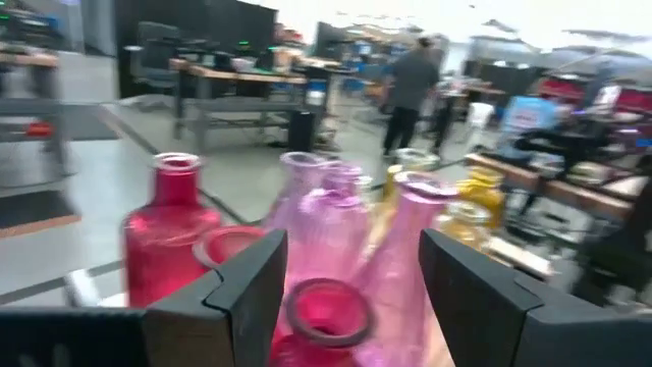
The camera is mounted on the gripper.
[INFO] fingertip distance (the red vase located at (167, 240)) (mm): 130
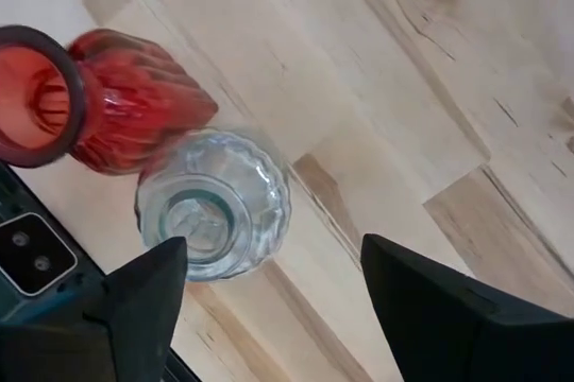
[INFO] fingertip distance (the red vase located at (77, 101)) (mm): 72
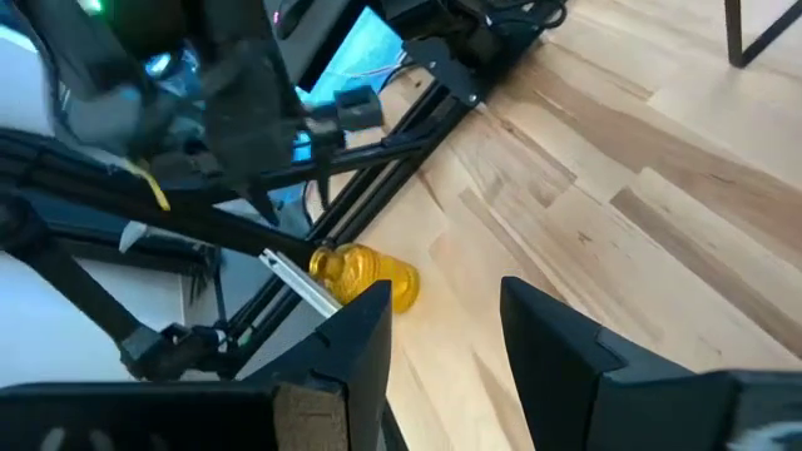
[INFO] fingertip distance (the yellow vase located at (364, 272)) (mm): 322
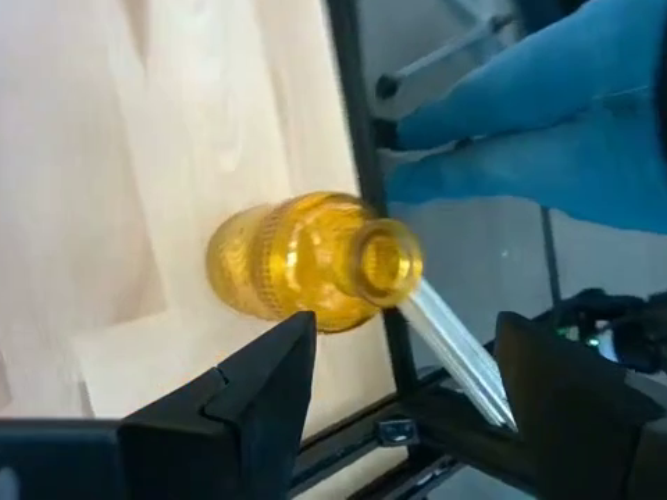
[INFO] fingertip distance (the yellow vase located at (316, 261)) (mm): 81
